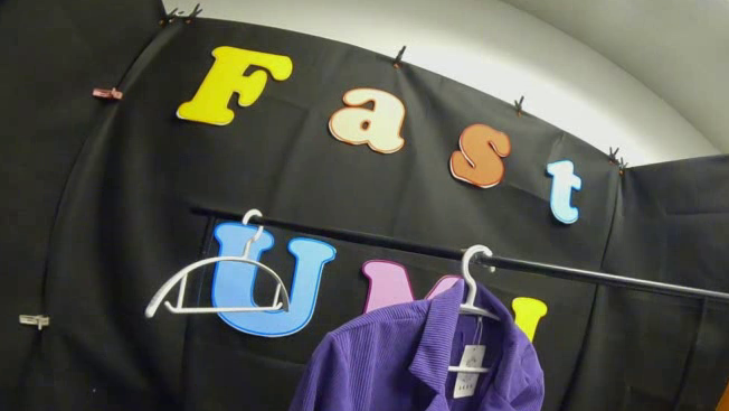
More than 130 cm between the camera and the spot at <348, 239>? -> no
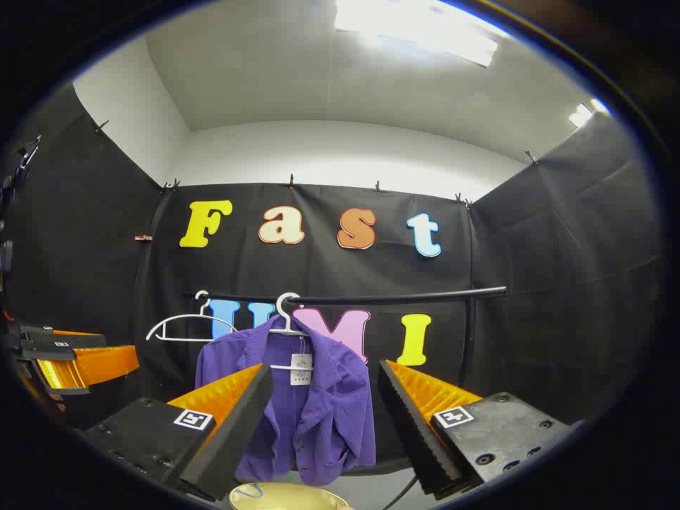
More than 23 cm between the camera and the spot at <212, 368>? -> yes
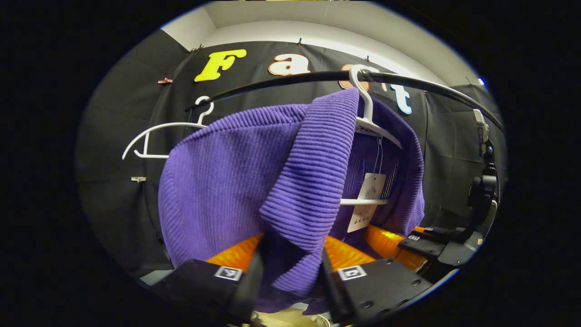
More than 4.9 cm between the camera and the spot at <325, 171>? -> yes
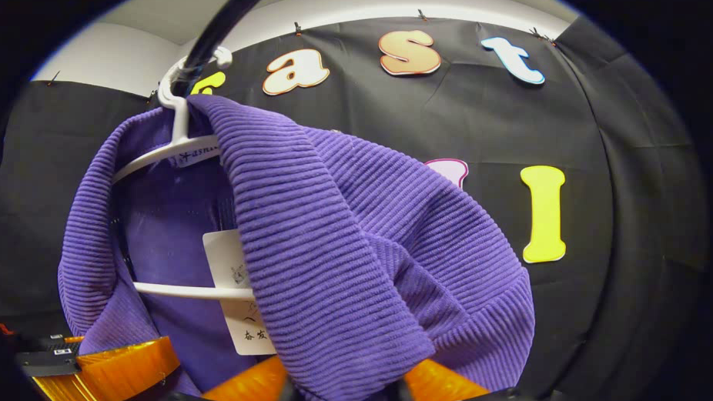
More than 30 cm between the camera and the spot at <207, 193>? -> no
